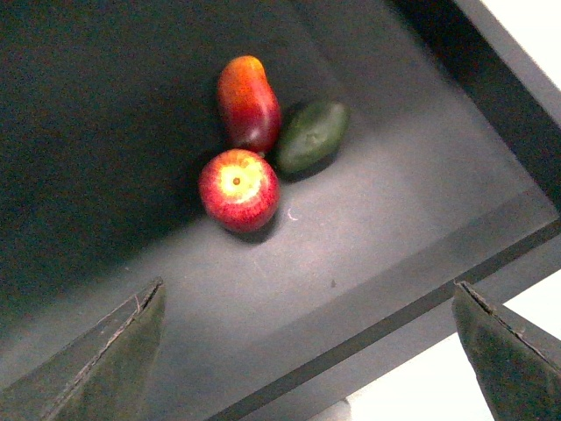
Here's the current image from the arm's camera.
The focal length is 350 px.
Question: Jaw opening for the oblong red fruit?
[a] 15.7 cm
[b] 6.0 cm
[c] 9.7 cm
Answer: b

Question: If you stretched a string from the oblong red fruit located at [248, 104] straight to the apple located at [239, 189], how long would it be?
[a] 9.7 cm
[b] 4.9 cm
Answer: a

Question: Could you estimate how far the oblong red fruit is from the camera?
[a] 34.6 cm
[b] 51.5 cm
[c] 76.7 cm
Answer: a

